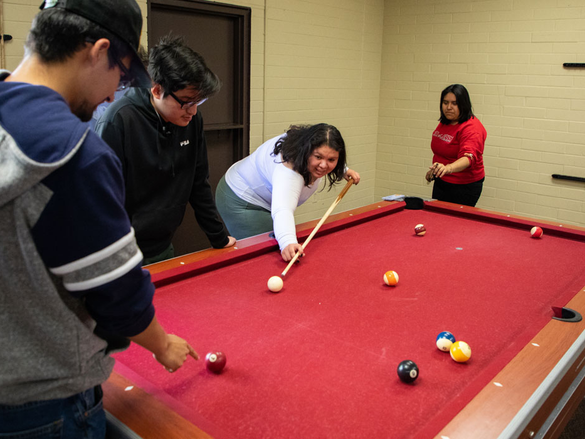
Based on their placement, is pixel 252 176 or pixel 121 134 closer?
pixel 121 134

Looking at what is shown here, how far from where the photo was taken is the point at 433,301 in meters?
1.94

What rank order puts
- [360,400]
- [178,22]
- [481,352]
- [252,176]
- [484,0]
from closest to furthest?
[360,400], [481,352], [252,176], [178,22], [484,0]

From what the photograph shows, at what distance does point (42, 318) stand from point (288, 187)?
5.60ft

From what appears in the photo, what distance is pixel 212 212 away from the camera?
2.42 meters

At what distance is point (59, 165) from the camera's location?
0.78m

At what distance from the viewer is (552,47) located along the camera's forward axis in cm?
479

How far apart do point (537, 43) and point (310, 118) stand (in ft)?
7.00

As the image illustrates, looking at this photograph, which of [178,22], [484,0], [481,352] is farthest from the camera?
[484,0]

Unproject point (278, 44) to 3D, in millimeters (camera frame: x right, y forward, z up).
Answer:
(-120, 4616, 1506)

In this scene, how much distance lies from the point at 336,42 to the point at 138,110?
11.7 feet

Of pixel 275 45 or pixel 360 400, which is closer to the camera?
pixel 360 400

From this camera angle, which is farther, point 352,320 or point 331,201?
point 331,201

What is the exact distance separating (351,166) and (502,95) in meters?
1.61

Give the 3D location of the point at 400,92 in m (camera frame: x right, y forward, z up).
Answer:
(1.17, 5.83, 1.37)

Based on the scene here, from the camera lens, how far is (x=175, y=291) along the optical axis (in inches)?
75.6

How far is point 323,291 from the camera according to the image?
198 centimetres

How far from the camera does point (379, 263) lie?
2323 mm

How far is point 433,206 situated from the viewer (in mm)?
3324

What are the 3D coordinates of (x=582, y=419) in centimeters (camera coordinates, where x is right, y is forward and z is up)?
(138, 258, -95)

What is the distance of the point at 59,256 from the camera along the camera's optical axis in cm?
82

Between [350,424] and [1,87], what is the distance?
98 cm

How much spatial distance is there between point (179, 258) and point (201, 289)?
23 centimetres
